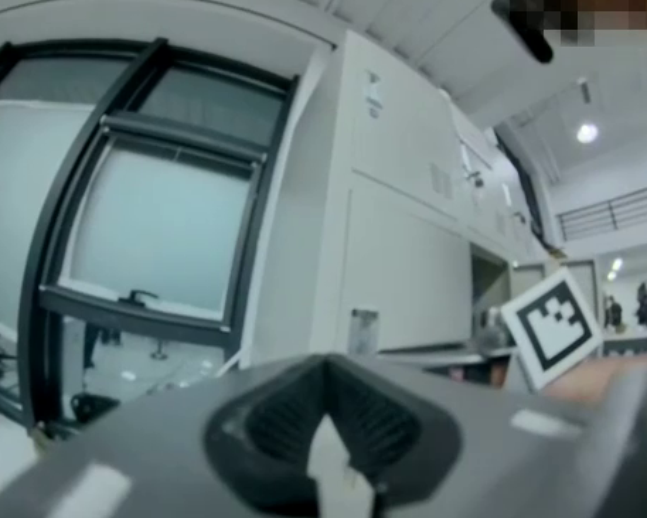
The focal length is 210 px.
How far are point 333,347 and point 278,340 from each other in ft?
0.407

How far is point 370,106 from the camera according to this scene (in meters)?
0.312

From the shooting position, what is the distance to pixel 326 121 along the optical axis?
313mm

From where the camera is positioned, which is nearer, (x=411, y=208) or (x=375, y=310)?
(x=375, y=310)

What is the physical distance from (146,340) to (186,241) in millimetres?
452

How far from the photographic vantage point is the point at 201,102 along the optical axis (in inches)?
36.36

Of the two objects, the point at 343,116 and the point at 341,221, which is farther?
the point at 343,116

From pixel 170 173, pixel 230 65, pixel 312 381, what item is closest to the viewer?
pixel 312 381

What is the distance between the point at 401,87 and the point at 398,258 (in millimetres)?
404

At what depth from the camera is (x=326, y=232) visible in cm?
23.5

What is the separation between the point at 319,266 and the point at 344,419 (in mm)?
152

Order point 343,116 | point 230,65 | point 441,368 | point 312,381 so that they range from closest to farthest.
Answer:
point 312,381, point 441,368, point 343,116, point 230,65

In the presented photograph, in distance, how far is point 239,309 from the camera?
767 mm

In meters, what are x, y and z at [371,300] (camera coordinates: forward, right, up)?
(0.248, 0.057, -0.050)

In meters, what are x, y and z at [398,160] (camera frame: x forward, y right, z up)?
(0.316, 0.123, 0.160)

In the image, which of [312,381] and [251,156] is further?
[251,156]

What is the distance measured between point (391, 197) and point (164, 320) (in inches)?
33.45

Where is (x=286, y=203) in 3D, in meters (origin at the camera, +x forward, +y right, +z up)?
(0.451, -0.080, 0.122)

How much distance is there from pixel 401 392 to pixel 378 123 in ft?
1.223

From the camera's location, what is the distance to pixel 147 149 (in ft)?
2.436

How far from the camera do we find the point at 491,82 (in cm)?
101.7

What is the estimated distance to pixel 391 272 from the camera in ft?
0.882

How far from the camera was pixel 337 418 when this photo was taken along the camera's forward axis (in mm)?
98
